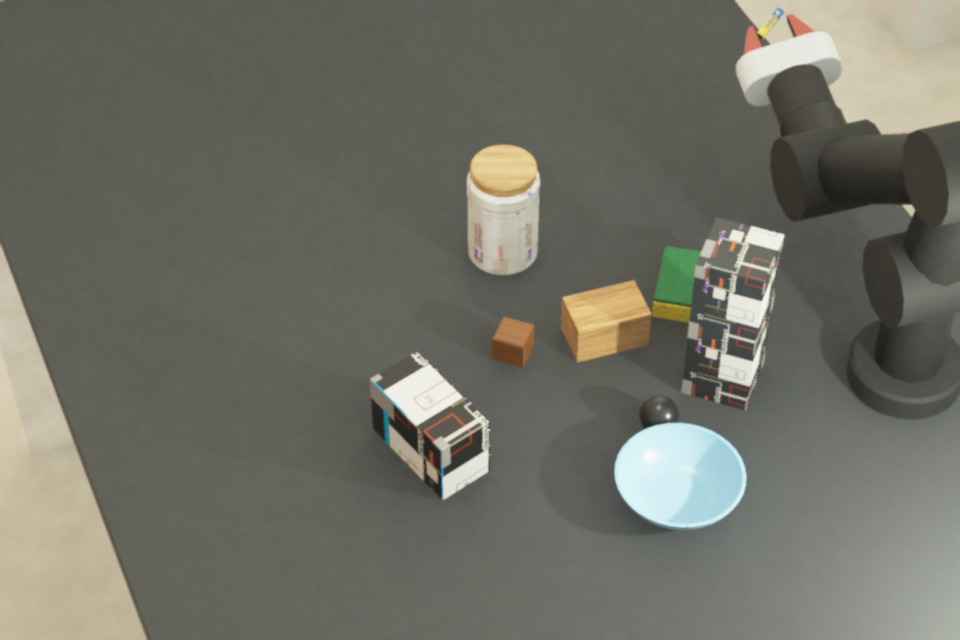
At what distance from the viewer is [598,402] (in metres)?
2.17

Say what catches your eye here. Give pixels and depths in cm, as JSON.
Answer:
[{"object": "bowl", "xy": [680, 476], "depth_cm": 209.0}, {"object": "block", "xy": [605, 321], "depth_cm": 217.6}]

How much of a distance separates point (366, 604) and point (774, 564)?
419 mm

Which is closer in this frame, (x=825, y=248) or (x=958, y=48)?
(x=825, y=248)

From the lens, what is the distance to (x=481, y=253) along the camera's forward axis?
227.3 centimetres

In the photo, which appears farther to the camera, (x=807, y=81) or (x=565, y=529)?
(x=807, y=81)

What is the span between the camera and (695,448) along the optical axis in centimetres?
209.7

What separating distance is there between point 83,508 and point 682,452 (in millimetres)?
1415

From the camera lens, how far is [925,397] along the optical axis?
2.12m

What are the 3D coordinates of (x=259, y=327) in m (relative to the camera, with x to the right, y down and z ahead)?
(-0.250, 0.009, 2.240)

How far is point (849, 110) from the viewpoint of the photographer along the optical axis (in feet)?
12.66

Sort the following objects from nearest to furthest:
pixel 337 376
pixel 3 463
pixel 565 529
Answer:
pixel 565 529 → pixel 337 376 → pixel 3 463

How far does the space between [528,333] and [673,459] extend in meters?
0.22

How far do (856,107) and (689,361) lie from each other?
1864 millimetres

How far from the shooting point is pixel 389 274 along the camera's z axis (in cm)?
229.6

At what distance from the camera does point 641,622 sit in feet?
6.47

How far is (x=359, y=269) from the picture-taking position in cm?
230.1

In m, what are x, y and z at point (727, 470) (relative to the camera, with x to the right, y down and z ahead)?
(0.260, 0.158, 2.075)
